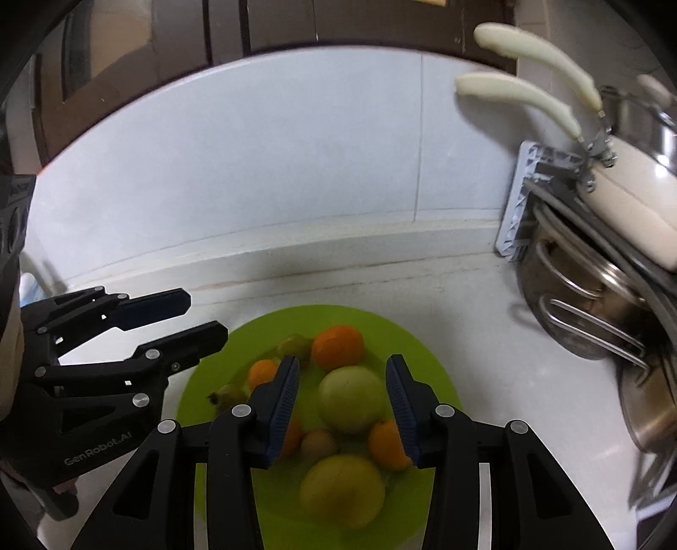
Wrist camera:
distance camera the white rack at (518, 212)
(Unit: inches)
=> 9.9 in
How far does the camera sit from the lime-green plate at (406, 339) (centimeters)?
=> 21.0 cm
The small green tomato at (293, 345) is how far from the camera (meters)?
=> 0.205 m
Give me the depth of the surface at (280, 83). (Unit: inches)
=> 6.8 in
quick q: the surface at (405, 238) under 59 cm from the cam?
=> Yep
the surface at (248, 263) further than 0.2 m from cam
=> Yep
